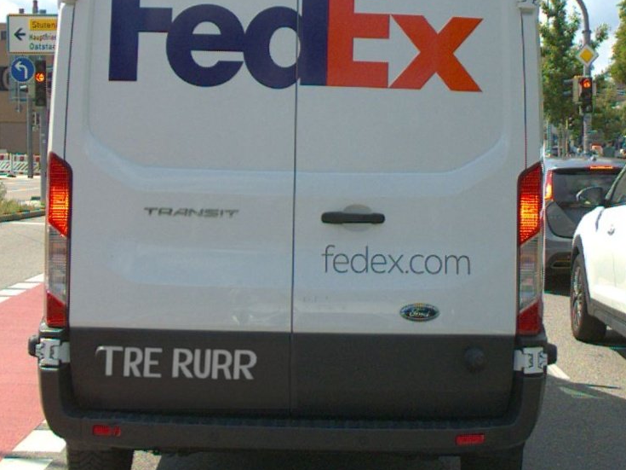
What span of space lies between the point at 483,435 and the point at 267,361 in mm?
834

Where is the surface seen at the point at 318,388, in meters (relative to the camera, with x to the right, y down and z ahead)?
(0.02, 0.54, 5.09)

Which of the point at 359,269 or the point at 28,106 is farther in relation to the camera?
the point at 28,106

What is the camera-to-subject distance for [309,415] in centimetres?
515

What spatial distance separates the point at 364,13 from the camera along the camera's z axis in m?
5.15

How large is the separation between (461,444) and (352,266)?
73cm

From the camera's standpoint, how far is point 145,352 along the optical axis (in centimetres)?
495

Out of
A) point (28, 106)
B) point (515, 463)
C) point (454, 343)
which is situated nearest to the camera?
point (454, 343)

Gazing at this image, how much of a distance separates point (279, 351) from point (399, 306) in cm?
47

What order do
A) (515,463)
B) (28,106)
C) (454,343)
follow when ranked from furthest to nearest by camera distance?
(28,106)
(515,463)
(454,343)

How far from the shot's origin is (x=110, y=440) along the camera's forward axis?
506 cm

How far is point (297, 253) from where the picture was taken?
5174 millimetres

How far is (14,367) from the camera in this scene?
32.0ft

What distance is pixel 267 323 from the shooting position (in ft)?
16.9

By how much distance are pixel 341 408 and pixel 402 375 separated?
25 centimetres

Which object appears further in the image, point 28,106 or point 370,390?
point 28,106

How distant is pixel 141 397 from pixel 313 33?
1.43 meters

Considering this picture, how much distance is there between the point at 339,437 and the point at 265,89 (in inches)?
49.8

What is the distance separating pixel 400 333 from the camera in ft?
16.9

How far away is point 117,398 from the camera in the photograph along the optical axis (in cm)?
524

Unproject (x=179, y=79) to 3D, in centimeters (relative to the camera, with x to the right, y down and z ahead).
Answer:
(-51, -56, 520)

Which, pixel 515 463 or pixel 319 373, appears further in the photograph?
pixel 515 463

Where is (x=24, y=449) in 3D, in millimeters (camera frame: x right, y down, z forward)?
(-1478, 1045, 7148)
